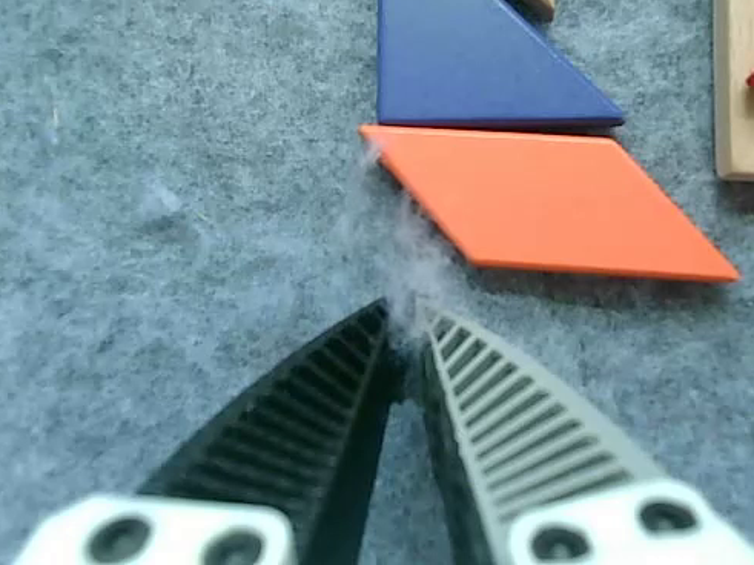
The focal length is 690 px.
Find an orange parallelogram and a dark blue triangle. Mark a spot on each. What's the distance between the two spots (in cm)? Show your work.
Orange parallelogram: at (522, 200), depth ≈ 12.6 cm
Dark blue triangle: at (461, 59), depth ≈ 13.0 cm
Gap in the image plane ≈ 2.9 cm
Depth gap = 13.0 - 12.6 = 0.4 cm
Total distance = sqrt(gap in the image plane^2 + depth gap^2) = sqrt(2.9^2 + 0.4^2) = 2.9 cm
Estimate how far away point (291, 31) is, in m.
0.142
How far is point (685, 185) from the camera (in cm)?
13.4
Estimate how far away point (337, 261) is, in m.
0.135
